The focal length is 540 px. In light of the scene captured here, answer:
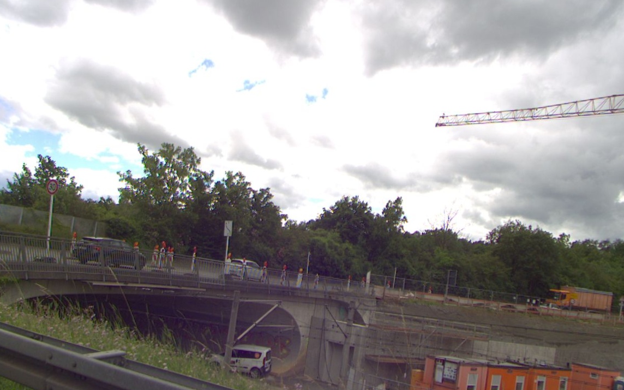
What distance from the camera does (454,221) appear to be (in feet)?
250

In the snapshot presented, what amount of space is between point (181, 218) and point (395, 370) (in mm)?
24353

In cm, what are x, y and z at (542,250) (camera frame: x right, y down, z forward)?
(3128, 742, 7446)

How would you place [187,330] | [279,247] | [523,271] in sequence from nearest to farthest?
[187,330] → [279,247] → [523,271]

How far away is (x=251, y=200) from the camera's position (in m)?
58.3

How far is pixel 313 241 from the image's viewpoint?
192ft

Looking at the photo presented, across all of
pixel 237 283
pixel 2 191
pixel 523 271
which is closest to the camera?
pixel 237 283

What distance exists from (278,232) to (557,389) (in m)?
31.8

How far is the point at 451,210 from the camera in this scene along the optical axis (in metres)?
76.8

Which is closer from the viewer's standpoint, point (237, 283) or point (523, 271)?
point (237, 283)

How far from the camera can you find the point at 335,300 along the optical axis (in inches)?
1595

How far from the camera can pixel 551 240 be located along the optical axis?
75335 millimetres

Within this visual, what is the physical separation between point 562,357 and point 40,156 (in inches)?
2496

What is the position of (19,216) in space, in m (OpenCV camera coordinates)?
(-20.46, 1.44, 36.86)

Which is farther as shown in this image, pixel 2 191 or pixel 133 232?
pixel 2 191

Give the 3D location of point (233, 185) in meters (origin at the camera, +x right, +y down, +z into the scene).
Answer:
(-8.08, -0.89, 55.01)

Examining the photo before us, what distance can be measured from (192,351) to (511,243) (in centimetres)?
5398

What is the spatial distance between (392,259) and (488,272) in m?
15.8

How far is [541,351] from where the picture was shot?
153 ft

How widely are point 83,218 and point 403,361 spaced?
2648cm

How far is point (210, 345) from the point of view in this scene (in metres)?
38.2

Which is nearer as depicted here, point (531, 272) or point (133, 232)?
point (133, 232)

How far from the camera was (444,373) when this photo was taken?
32177 mm
